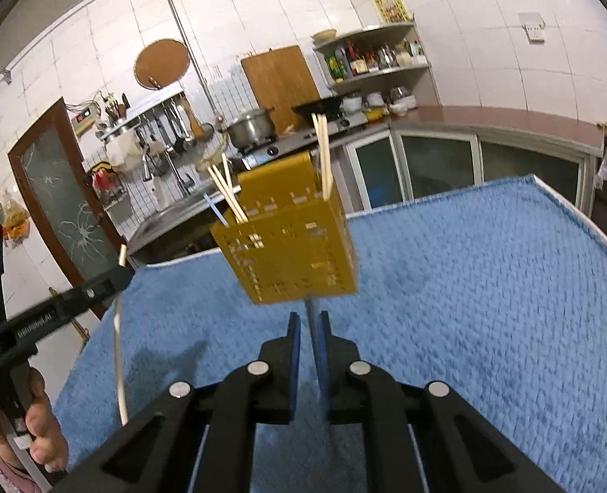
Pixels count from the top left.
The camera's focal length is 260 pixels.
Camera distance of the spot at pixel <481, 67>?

approximately 926mm

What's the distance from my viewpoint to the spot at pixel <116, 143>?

approximately 1082mm

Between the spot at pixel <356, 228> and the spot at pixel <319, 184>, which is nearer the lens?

the spot at pixel <319, 184>

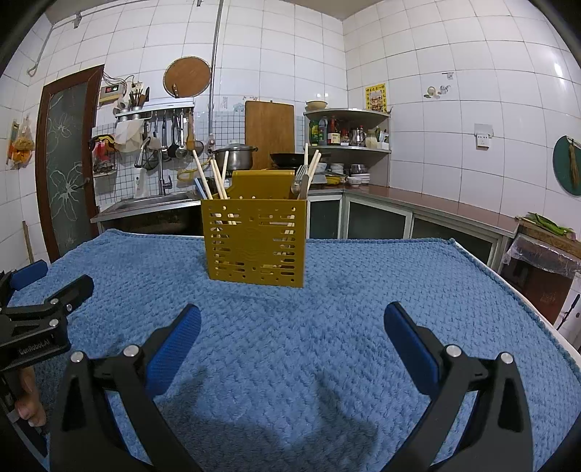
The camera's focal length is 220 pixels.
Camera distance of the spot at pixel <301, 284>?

approximately 326mm

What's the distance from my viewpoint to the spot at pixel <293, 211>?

approximately 294mm

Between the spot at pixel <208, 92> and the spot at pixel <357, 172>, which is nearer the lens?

the spot at pixel <208, 92>

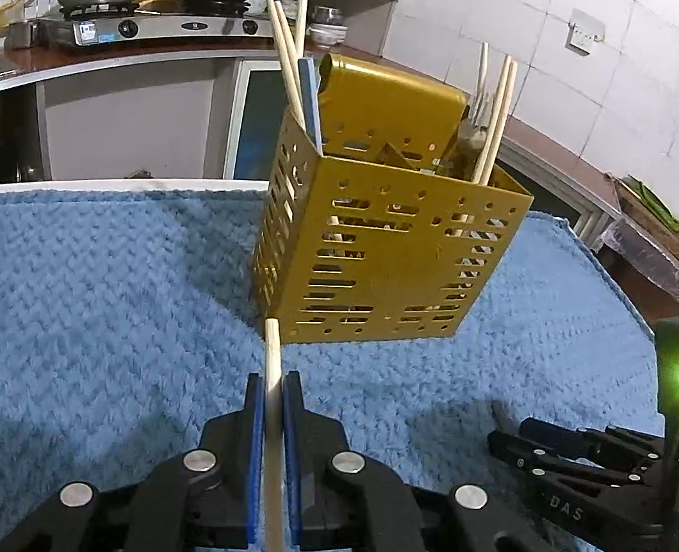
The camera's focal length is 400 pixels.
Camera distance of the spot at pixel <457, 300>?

approximately 277mm

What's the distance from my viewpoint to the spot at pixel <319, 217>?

approximately 194mm

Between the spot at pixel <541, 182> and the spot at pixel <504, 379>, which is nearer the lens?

the spot at pixel <504, 379>

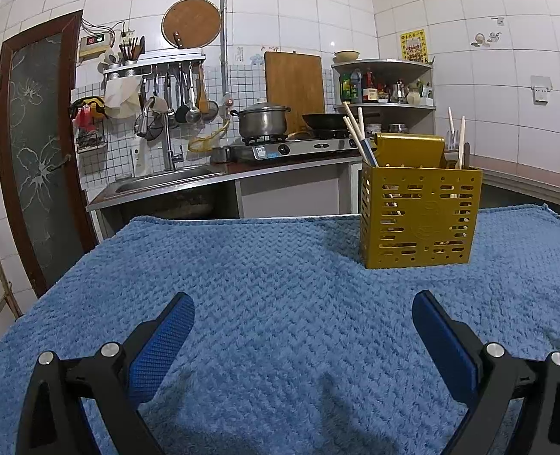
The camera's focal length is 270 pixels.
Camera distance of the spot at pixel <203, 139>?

approximately 1415mm

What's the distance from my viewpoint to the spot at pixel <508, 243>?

approximately 325mm

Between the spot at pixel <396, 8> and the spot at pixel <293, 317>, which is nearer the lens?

the spot at pixel <293, 317>

